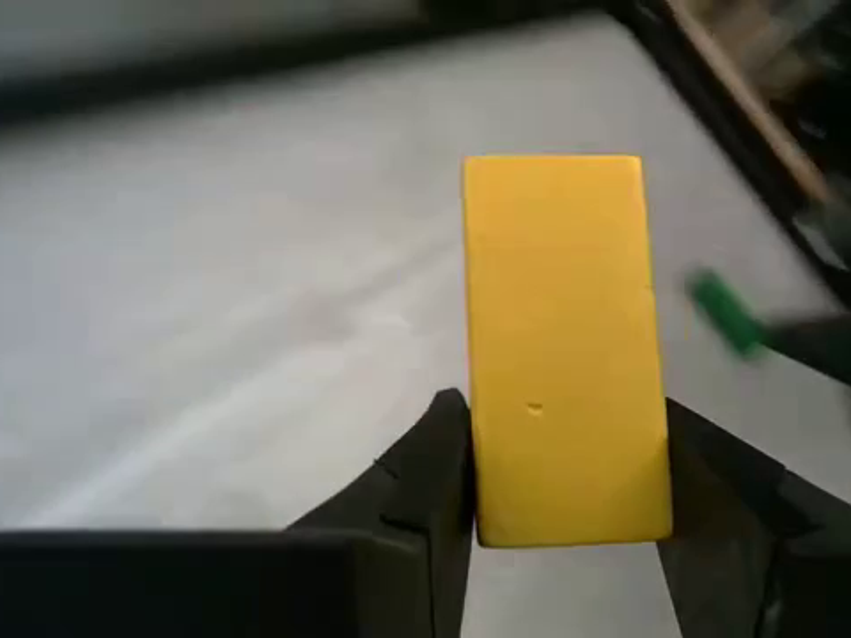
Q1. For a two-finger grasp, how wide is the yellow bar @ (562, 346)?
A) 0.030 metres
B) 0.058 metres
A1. A

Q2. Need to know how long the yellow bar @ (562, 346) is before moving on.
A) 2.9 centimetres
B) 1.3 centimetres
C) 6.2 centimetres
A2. C

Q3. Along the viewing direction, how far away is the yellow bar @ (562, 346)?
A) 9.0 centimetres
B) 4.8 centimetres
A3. A

